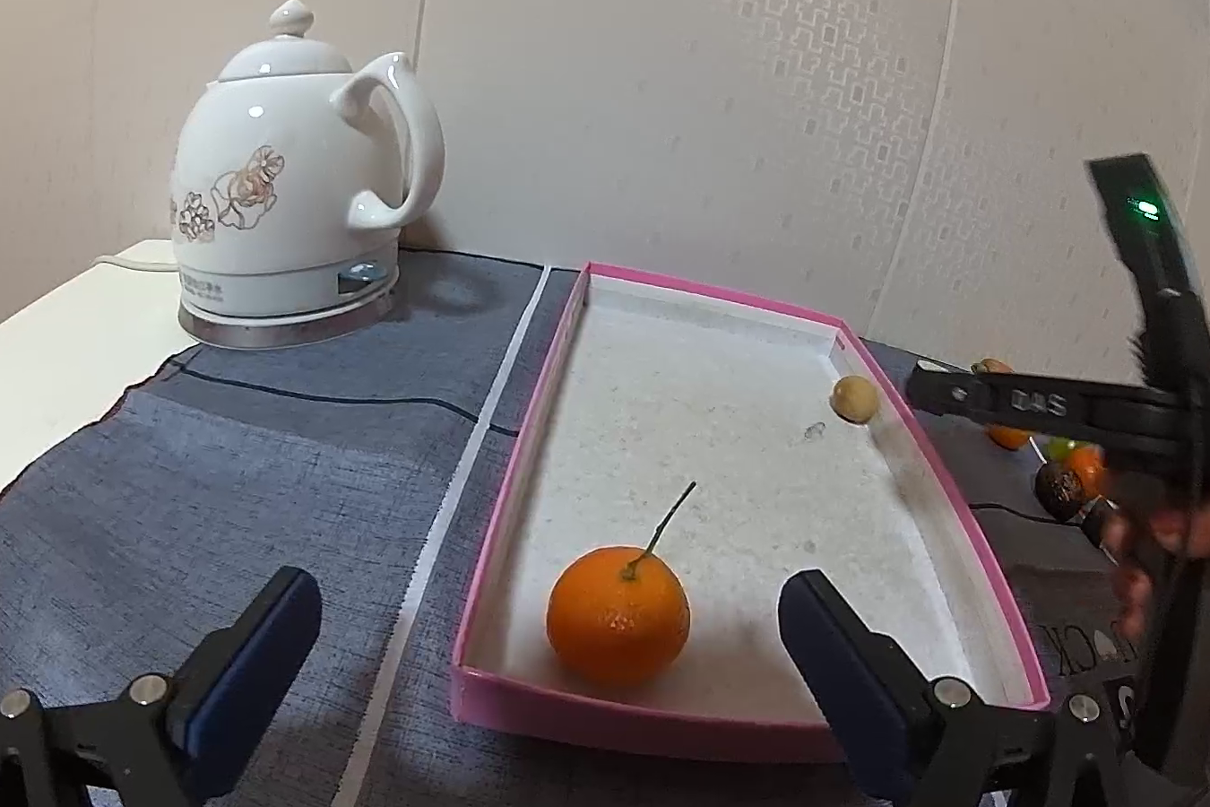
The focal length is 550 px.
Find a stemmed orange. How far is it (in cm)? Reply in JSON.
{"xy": [617, 626], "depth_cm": 12.9}
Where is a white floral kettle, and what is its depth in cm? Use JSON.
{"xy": [293, 196], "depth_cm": 24.1}
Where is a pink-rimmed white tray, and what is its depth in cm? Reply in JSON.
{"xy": [995, 573], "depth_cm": 15.1}
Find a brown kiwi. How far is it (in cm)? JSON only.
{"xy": [854, 398], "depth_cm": 27.4}
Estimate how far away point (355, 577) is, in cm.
16.3
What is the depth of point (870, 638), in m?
0.077
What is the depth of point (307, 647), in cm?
9.6
